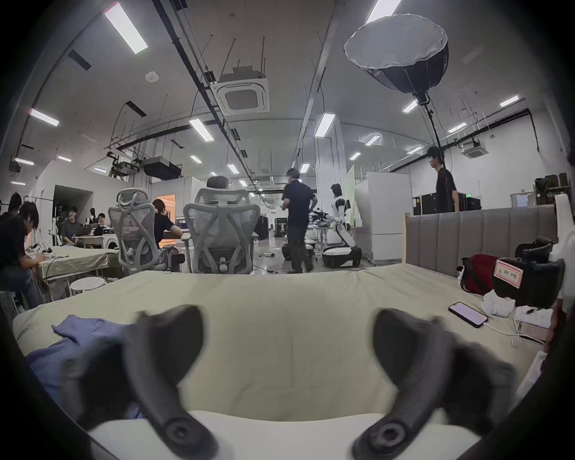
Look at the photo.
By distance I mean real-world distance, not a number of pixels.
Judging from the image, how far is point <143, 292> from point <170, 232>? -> about 1150 mm
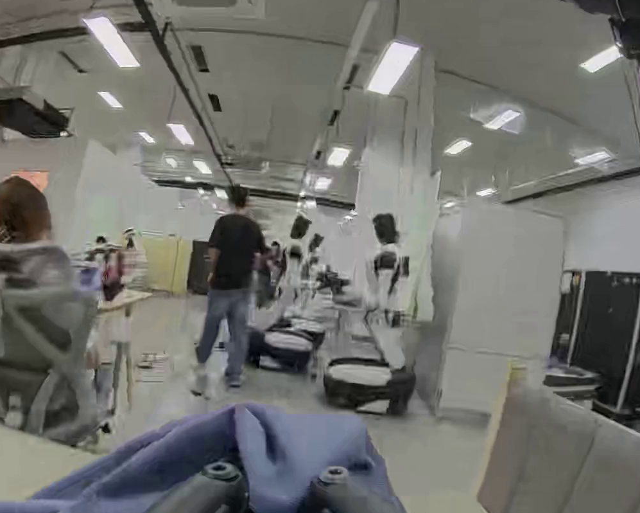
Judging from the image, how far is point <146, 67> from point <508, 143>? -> about 7124 mm
